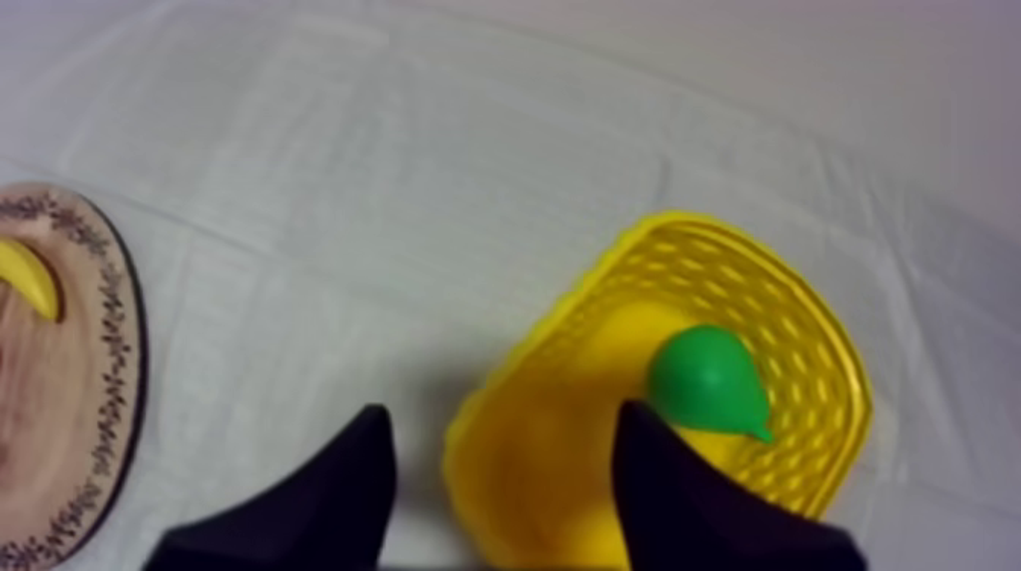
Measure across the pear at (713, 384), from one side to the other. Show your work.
True span ≈ 6.3 cm
Edges: (705, 430), (724, 328)
Apparent span = √((724 − 705)² + (430 − 328)²) = 104 px
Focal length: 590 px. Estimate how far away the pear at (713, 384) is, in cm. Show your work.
Distance = focal length × true span ÷ apparent span = 590 × 6.3 ÷ 104 = 35.7 cm
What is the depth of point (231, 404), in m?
0.331
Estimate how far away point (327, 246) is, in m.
0.369
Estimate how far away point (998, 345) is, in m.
0.406
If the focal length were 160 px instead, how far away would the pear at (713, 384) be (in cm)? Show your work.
Distance = focal length × true span ÷ apparent span = 160 × 6.3 ÷ 104 = 9.7 cm
